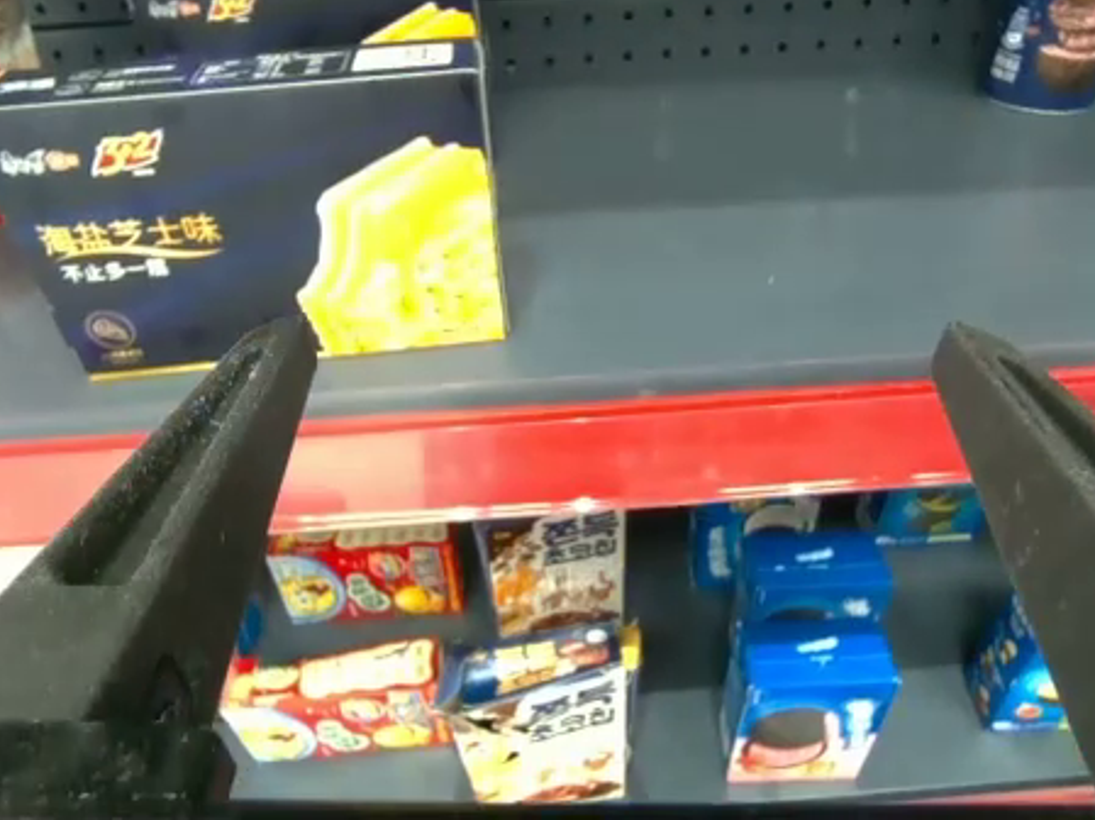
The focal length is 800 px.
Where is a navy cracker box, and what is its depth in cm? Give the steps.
Pixel: (247, 213)
Edge pixels: (7, 227), (491, 188)
Size in the image = sqrt((491 - 7)^2 + (227 - 188)^2) = 486 px
Real size ≈ 15.8 cm
Depth = focal length * real size / size in the image = 800 * 15.8 / 486 = 26.0 cm
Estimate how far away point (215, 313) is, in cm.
28.7
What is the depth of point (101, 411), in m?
0.292
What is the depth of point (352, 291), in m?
0.284
